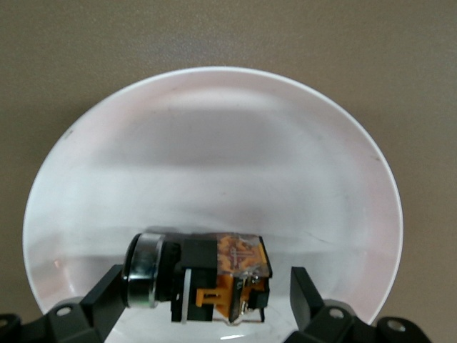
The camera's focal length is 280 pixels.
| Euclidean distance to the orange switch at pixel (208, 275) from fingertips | 4.6 centimeters |
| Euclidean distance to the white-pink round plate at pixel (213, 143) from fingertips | 7.9 centimeters |
